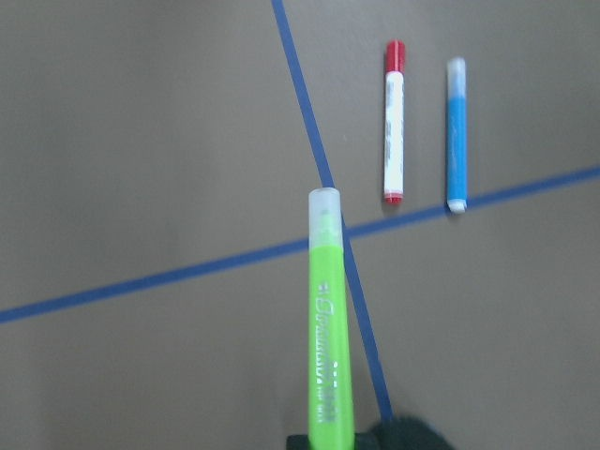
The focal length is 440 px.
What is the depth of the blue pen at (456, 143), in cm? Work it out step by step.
Real size ≈ 14.2 cm
Edge pixels: (456, 58), (456, 213)
Size in the image = 213 - 58 = 155 px
Distance from the camera = focal length · real size / size in the image = 440 · 14.2 / 155 = 40.3 cm
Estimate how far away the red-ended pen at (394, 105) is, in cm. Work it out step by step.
Real size ≈ 14.6 cm
Edge pixels: (393, 203), (395, 40)
Size in the image = √((395 - 393)² + (203 - 40)²) = 163 px
Distance from the camera = focal length · real size / size in the image = 440 · 14.6 / 163 = 39.4 cm
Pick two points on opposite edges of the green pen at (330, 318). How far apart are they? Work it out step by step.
Real size ≈ 1.7 cm
Edge pixels: (309, 318), (347, 318)
Size in the image = 347 - 309 = 38 px
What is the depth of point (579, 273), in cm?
37.8
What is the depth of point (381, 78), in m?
0.40
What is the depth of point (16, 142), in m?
0.38
